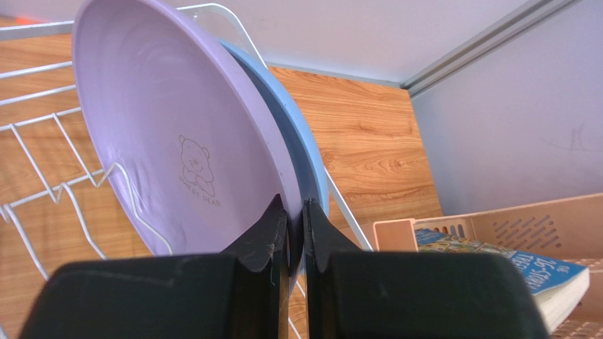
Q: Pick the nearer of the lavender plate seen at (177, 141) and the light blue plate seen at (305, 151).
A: It looks like the light blue plate is nearer.
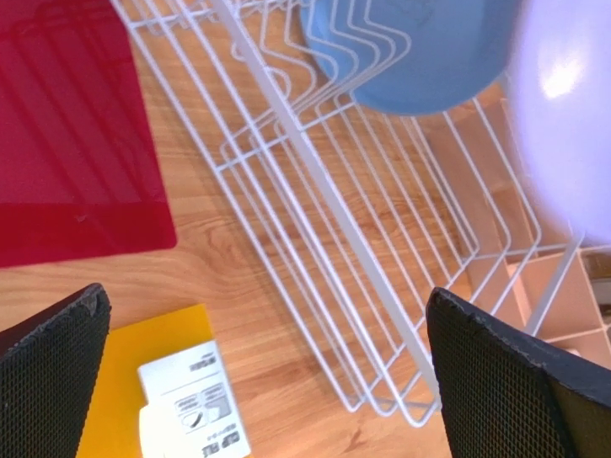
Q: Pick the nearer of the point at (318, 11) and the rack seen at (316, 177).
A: It looks like the rack seen at (316, 177) is nearer.
